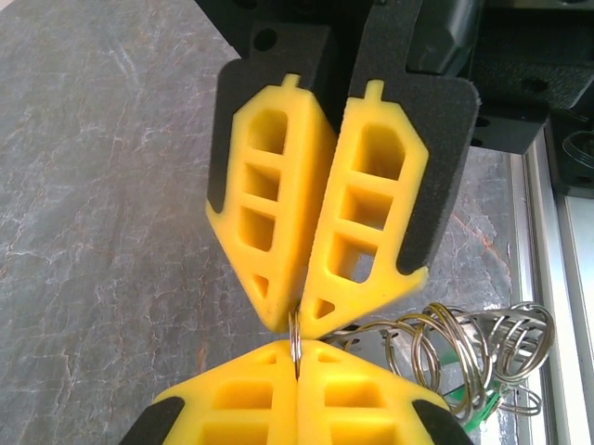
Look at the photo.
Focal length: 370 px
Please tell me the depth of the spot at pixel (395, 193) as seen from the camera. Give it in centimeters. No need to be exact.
The spot at pixel (395, 193) sits about 8cm away.

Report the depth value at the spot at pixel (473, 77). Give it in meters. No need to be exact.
I'd say 0.10m.

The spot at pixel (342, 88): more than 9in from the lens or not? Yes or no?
no

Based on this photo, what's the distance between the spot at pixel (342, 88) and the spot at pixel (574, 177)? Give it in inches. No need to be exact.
It comes to 11in.

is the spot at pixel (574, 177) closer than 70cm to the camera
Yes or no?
yes

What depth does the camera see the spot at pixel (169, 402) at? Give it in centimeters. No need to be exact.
The camera is 6cm from the spot at pixel (169, 402).

